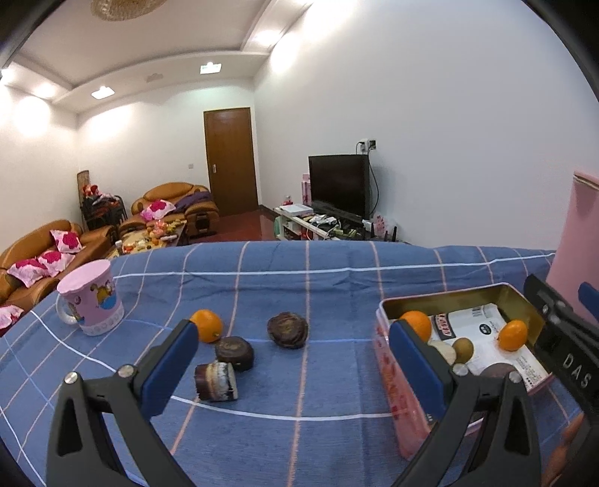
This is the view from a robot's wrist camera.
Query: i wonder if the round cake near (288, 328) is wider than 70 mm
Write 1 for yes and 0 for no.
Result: 0
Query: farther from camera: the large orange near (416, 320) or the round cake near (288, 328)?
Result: The round cake is further.
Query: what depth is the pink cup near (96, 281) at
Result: About 21.9 cm.
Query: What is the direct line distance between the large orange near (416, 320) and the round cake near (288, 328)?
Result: That's roughly 12.5 cm.
